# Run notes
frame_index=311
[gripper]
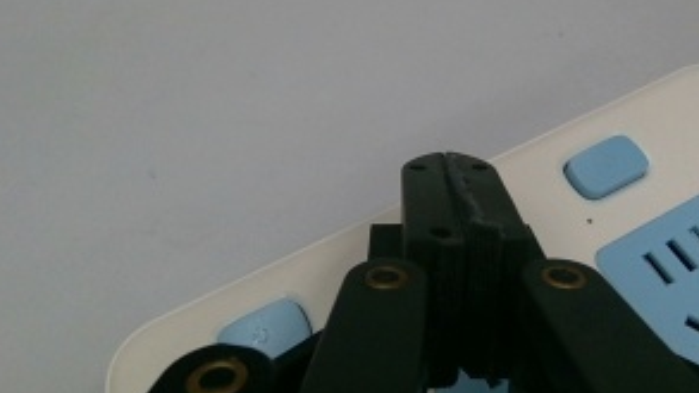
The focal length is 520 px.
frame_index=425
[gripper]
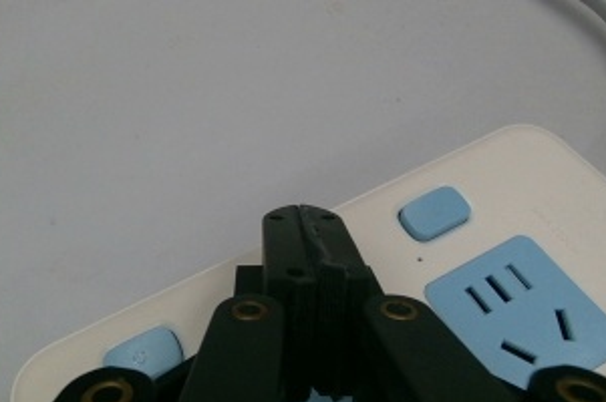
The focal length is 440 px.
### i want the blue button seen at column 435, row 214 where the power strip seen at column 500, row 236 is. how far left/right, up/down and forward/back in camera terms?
right: 1.6 centimetres / down: 0.6 centimetres / back: 0.2 centimetres

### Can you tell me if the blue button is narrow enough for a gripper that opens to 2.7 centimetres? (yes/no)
yes

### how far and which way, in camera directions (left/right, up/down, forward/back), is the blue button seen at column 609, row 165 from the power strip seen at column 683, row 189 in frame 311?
left: 1.6 centimetres / up: 0.5 centimetres / forward: 0.2 centimetres

